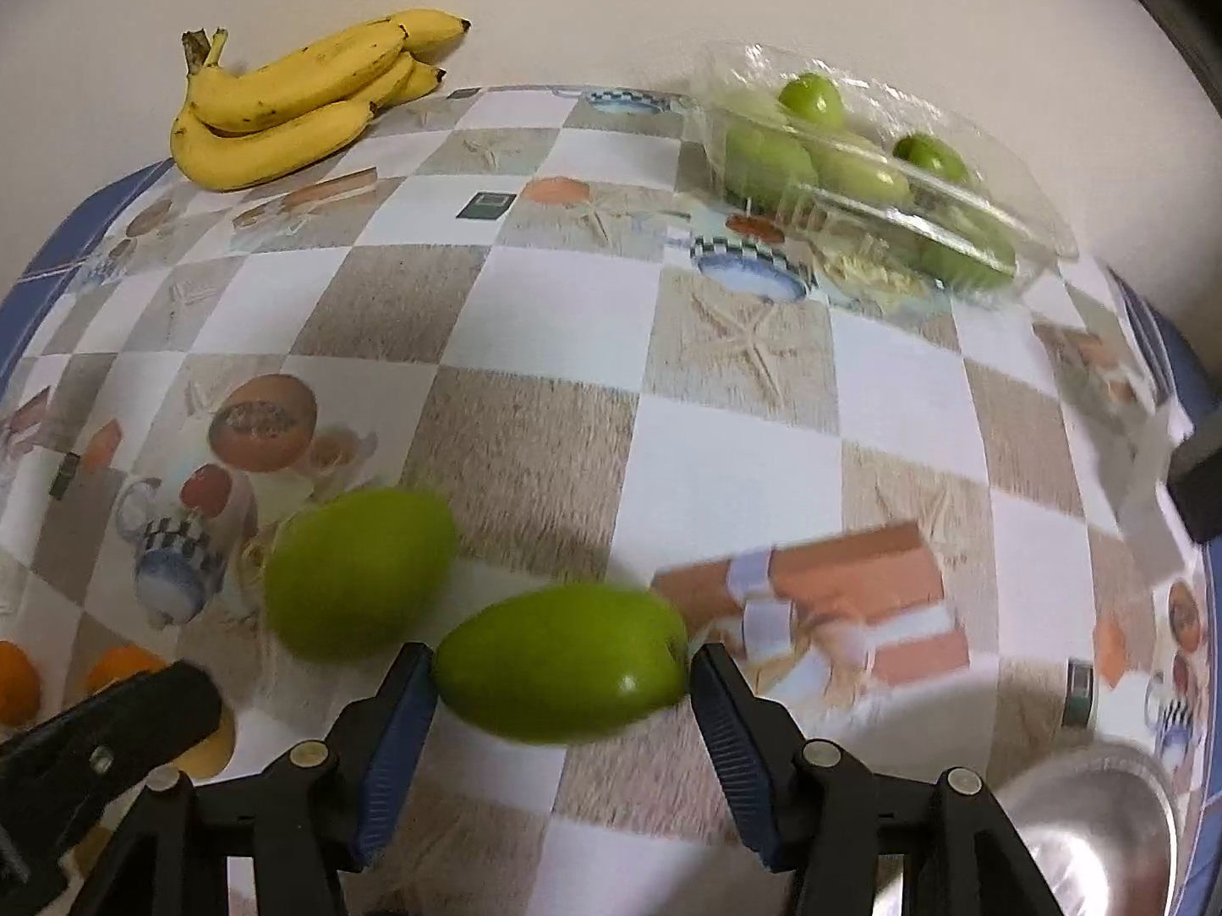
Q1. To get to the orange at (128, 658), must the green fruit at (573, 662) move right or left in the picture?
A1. left

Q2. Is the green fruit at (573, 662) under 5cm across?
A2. yes

